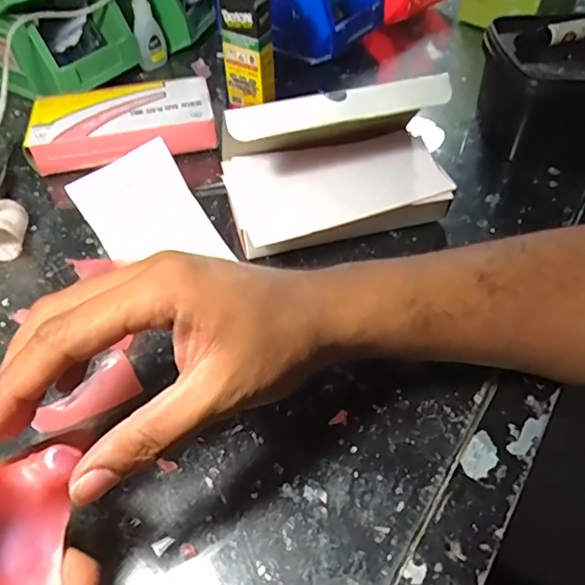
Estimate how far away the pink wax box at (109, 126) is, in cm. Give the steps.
Endpoints: (23, 141), (213, 110)
Physical size ≈ 16.9 cm
Size in pixels = √((213 - 23)² + (141 - 110)²) = 193 px
Focal length ≈ 510 px
Distance from the camera = focal length · physical size / size in pixels = 510 · 16.9 / 193 = 44.7 cm
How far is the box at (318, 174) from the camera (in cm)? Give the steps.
Endpoints: (221, 139), (451, 96)
Physical size ≈ 16.2 cm
Size in pixels = √((451 - 221)² + (139 - 96)²) = 234 px
Distance from the camera = focal length · physical size / size in pixels = 510 · 16.2 / 234 = 35.3 cm
